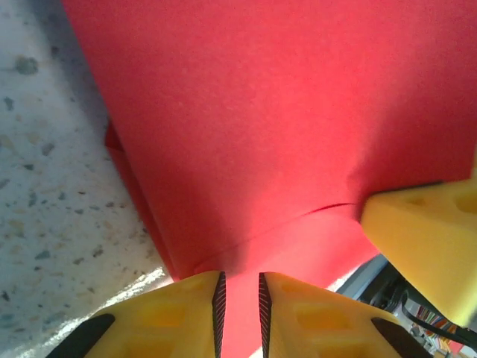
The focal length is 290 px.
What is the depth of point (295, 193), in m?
0.091
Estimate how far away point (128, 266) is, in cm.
8.5
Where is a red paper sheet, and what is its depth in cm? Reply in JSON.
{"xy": [262, 115], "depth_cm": 7.4}
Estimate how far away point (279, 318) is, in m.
0.061
